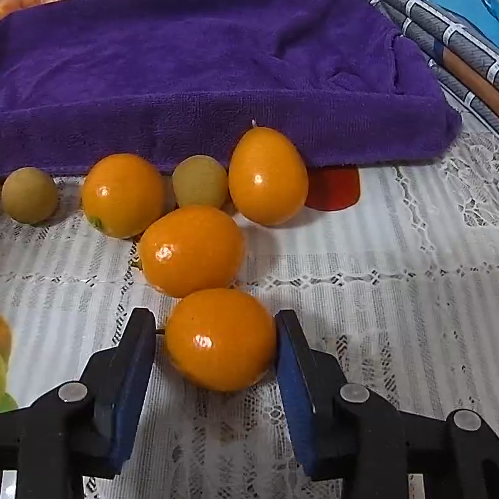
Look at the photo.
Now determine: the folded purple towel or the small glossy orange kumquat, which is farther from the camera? folded purple towel
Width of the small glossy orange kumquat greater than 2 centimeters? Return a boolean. true
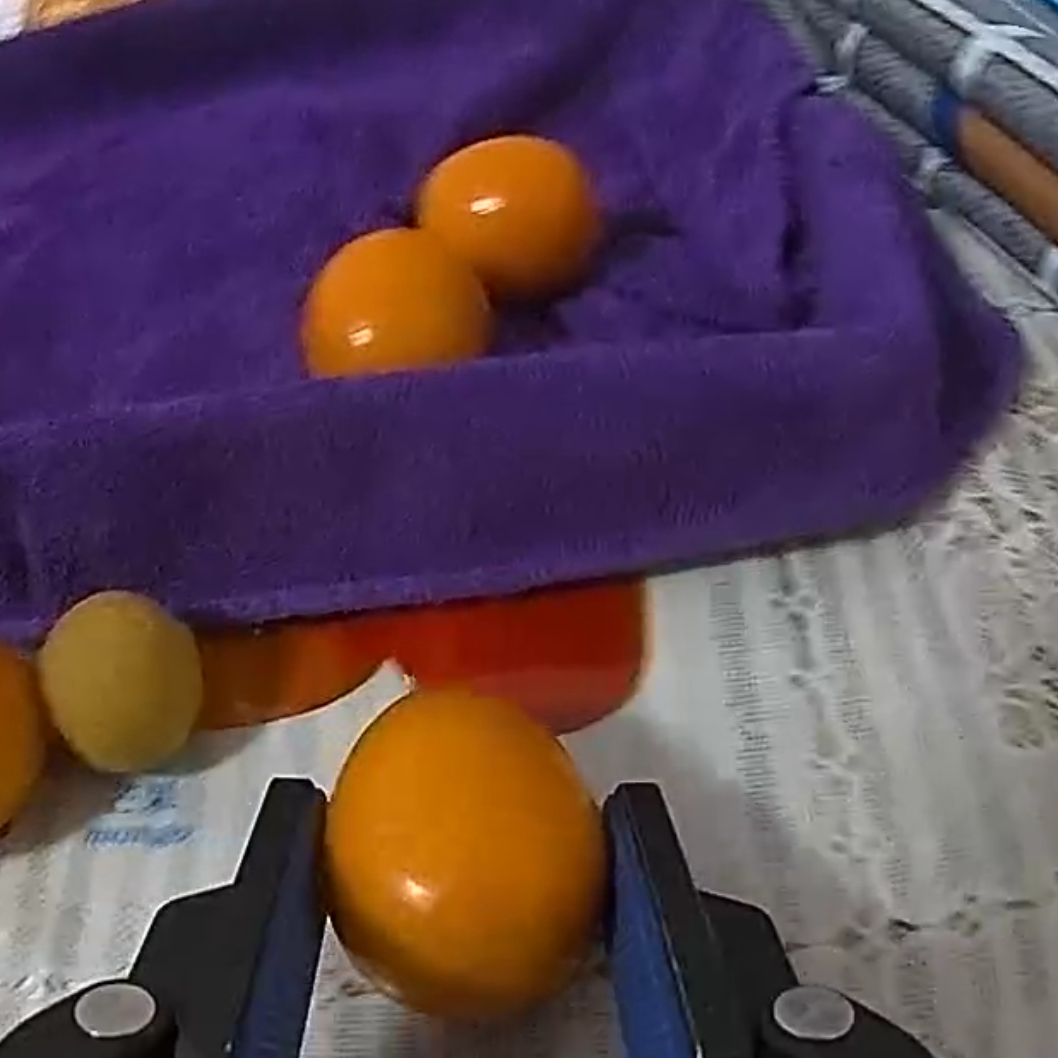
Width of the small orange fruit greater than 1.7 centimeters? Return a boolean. true
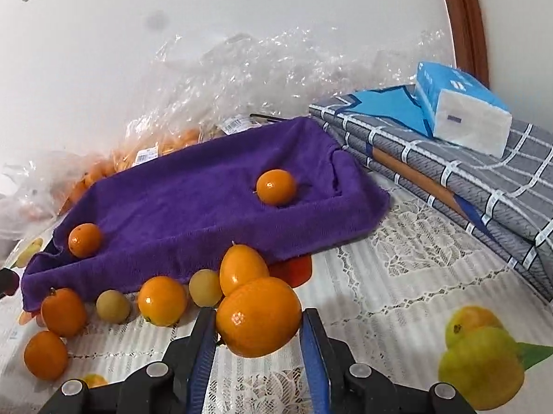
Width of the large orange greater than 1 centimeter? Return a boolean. true
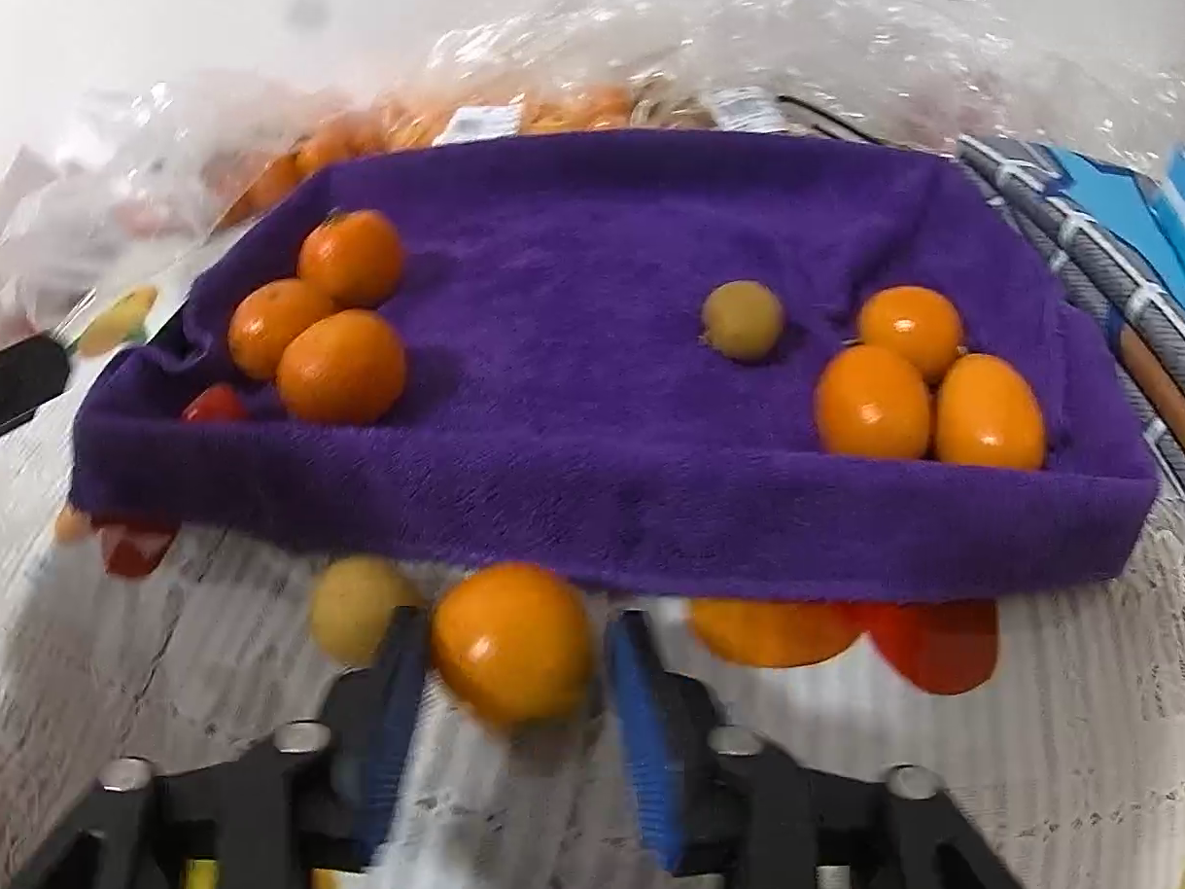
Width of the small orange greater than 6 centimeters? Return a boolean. false
